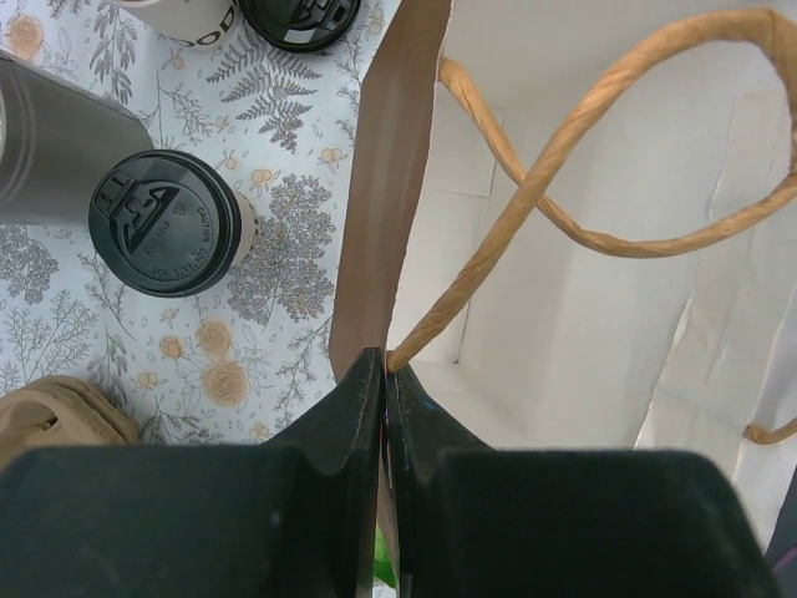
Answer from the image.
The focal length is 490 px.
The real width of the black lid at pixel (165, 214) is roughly 3.4 in.
